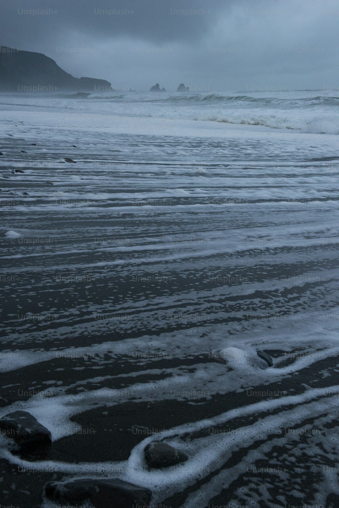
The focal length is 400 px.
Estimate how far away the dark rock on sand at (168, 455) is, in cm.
116.9
